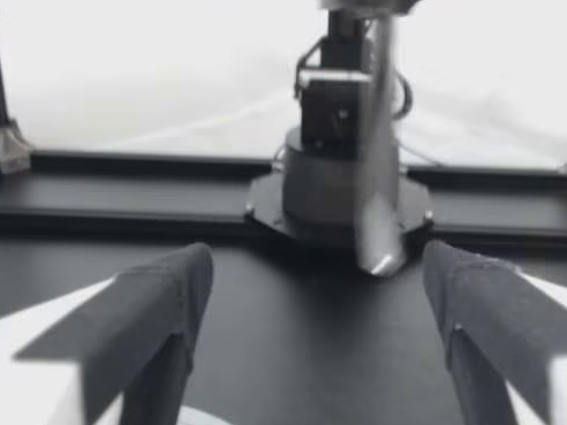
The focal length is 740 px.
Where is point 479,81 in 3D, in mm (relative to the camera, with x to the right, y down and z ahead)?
(272, -183, 1008)

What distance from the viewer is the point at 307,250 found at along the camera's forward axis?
29.47 inches

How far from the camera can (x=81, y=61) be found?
1.049 metres

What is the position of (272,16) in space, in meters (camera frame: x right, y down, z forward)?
(-0.015, -0.274, 1.036)

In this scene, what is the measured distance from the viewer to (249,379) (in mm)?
567

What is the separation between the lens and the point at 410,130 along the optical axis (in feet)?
3.511

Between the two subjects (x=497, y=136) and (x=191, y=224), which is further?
(x=497, y=136)

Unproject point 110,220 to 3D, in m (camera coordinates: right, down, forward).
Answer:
(-0.185, 0.009, 0.799)

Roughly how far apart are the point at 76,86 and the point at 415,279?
60.3 centimetres

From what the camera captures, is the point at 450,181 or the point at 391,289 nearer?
the point at 391,289

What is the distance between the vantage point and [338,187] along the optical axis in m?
0.733

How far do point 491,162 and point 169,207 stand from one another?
47.4 cm

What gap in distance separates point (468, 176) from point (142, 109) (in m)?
0.480

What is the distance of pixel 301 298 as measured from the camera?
0.675m

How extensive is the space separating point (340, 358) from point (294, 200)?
22.4 cm

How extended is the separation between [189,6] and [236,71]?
0.111m

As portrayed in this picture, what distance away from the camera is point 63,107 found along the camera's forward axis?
1.074 m

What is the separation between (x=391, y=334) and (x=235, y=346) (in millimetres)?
131

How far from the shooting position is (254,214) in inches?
30.77

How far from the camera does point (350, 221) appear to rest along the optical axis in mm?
747
